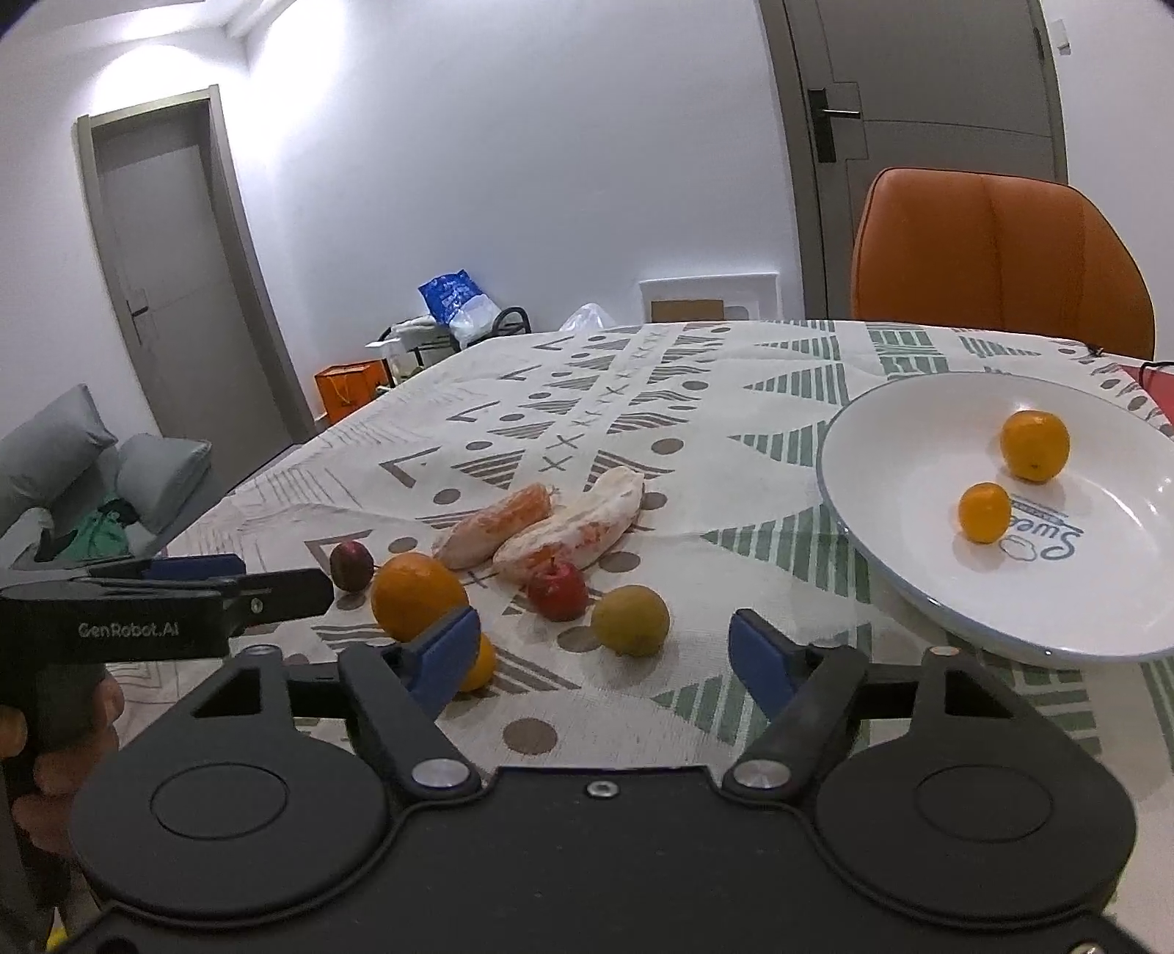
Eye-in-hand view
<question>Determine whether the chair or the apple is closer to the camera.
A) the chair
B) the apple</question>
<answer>B) the apple</answer>
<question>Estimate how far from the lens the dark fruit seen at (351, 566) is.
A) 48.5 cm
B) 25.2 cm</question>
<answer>B) 25.2 cm</answer>
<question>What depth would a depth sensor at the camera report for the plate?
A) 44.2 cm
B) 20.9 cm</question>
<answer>B) 20.9 cm</answer>
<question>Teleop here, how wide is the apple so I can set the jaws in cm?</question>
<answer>2.5 cm</answer>
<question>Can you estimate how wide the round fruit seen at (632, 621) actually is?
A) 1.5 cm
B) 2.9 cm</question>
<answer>B) 2.9 cm</answer>
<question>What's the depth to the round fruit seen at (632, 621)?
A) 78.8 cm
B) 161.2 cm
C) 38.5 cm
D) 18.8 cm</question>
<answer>D) 18.8 cm</answer>
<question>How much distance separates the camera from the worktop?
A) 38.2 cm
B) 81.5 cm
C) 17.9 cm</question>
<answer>A) 38.2 cm</answer>
